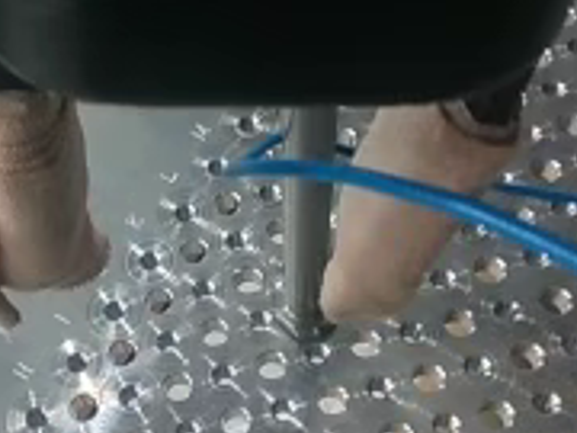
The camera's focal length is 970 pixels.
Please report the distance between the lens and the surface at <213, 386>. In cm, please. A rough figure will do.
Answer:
29 cm
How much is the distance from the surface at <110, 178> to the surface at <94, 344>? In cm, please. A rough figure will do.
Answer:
6 cm
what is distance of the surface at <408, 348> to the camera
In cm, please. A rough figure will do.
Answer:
29 cm
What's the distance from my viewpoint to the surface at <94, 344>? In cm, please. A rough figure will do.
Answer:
29 cm
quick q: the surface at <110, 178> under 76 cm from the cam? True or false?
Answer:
true
